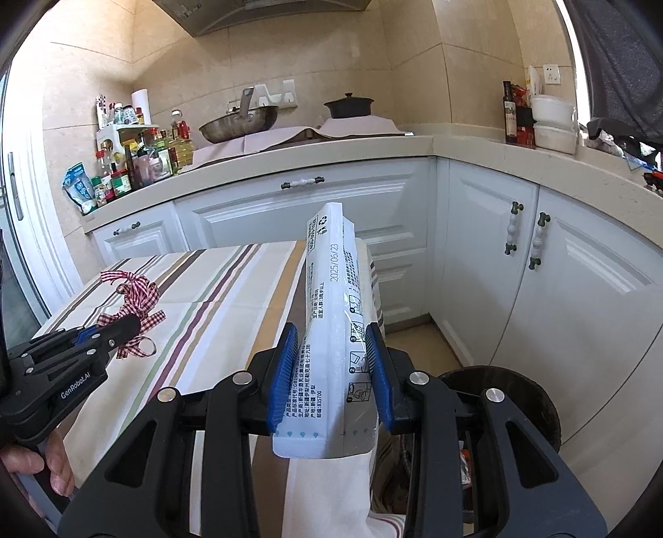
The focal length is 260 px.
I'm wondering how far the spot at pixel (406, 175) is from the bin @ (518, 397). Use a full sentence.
As the crow flies, the bin @ (518, 397) to the spot at pixel (406, 175) is 65.2cm.
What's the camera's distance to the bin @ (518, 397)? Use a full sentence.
In camera coordinates, the bin @ (518, 397) has a depth of 32.0cm.
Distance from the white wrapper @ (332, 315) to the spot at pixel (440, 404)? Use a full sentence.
In the real scene, the spot at pixel (440, 404) and the white wrapper @ (332, 315) are separated by 5.8cm, point to point.
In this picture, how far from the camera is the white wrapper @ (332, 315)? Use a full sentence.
The camera is separated from the white wrapper @ (332, 315) by 10.6cm.
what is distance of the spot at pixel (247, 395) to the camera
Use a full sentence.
The camera's distance to the spot at pixel (247, 395) comes out to 7.1cm.
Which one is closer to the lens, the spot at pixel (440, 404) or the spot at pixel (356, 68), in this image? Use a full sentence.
In this photo, of the spot at pixel (440, 404) and the spot at pixel (356, 68), the one closer to the camera is the spot at pixel (440, 404).
